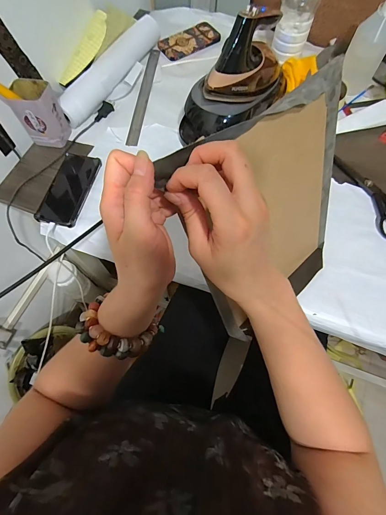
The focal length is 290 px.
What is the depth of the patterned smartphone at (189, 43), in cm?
76.3
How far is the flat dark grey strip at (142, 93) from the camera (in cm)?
70.2
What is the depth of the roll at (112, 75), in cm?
67.9
